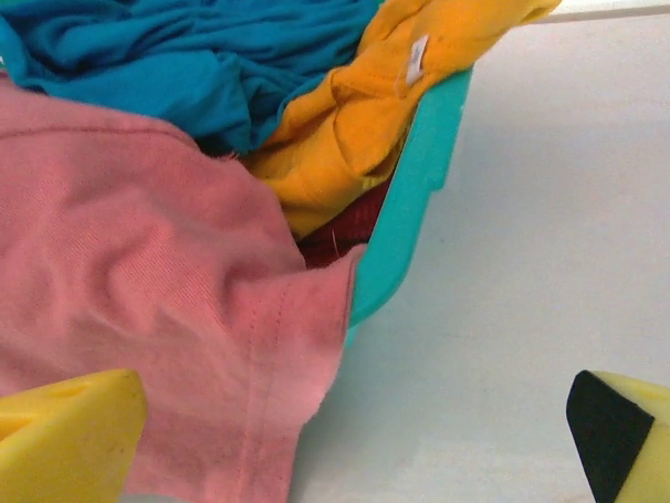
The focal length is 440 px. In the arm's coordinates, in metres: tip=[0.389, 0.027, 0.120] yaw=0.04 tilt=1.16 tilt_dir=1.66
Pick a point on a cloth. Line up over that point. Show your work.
Cloth: at (205, 52)
Where the gripper would land: (389, 487)
Offset right in the image ≈ -0.076 m
Offset up in the image ≈ 0.174 m
Image right, in the arm's axes = (cos(yaw), sin(yaw)) = (cos(0.04), sin(0.04)) = (0.999, 0.040)
Image up, in the arm's axes = (-sin(yaw), cos(yaw)) = (-0.040, 0.999)
Move = offset right * image right + offset up * image up = -0.076 * (0.999, 0.040) + 0.174 * (-0.040, 0.999) = (-0.083, 0.171) m
Target = tip + move = (0.389, 0.027) + (-0.083, 0.171) = (0.306, 0.198) m
Length of the move = sqrt((-0.083)^2 + 0.171^2) = 0.190 m
Lined up already (within 0.02 m)? 0.190 >= 0.02, so no
